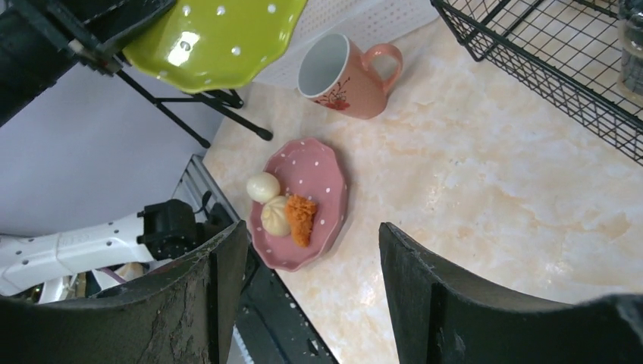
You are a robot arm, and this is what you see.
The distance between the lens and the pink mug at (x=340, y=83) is 13.9 in.
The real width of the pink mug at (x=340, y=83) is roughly 2.8 in.
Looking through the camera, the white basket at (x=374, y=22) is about 14.9 in away.
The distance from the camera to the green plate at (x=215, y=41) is 12.0 in.
